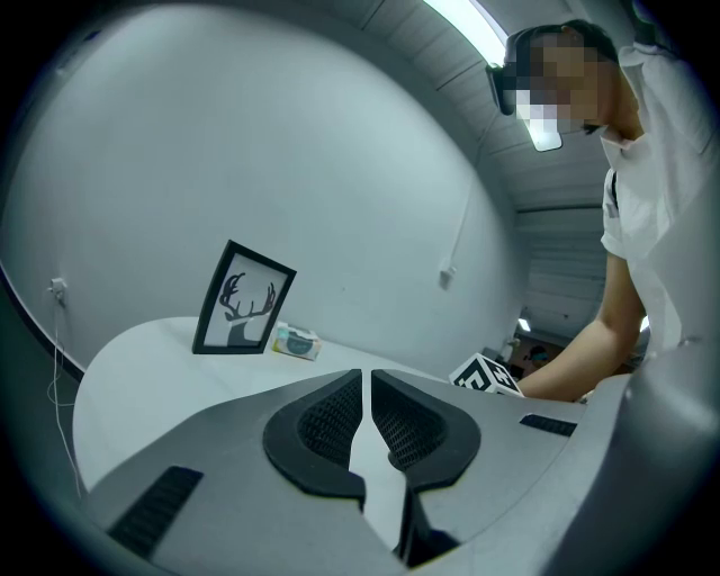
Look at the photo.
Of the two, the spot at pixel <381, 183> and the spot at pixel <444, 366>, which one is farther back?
Of the spot at pixel <381, 183> and the spot at pixel <444, 366>, the camera is farther from the spot at pixel <444, 366>.

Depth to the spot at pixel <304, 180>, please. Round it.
The estimated depth of the spot at pixel <304, 180> from the camera is 21 inches.

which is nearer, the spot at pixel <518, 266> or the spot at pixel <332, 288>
Depth-wise, of the spot at pixel <518, 266> and the spot at pixel <332, 288>, the nearer is the spot at pixel <332, 288>.

